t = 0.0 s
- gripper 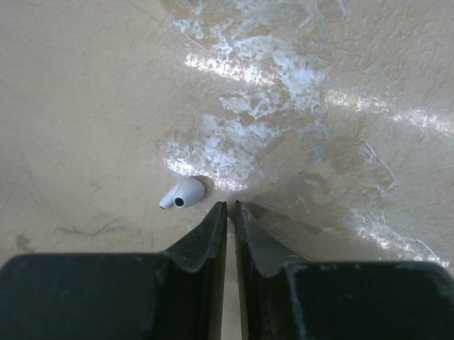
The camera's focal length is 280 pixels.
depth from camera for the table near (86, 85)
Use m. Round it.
0.18 m.
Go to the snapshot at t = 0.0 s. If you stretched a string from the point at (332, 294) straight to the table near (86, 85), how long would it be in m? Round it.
0.19 m.
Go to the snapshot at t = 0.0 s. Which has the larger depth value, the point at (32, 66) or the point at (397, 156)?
The point at (32, 66).
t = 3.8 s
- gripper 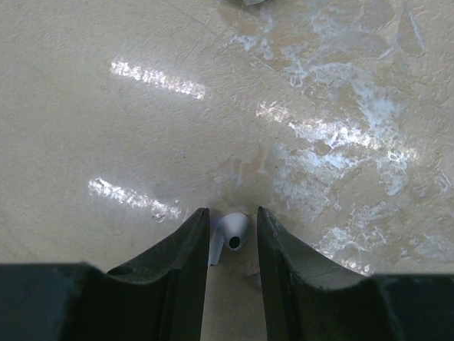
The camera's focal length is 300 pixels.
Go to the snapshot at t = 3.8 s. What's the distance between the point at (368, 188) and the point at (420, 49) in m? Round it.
0.07 m.
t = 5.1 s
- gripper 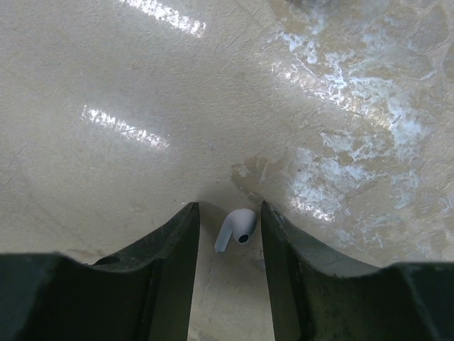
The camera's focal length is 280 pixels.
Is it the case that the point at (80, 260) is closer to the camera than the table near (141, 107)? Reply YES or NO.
NO.
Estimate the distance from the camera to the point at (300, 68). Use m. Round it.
0.13 m.
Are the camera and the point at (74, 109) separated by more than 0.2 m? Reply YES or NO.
NO.
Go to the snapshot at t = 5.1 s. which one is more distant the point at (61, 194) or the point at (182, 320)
The point at (61, 194).
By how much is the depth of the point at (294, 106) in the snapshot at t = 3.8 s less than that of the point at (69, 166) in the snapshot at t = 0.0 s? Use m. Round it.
0.05 m.
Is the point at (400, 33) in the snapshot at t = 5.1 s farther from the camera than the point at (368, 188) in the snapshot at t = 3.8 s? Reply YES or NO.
NO.
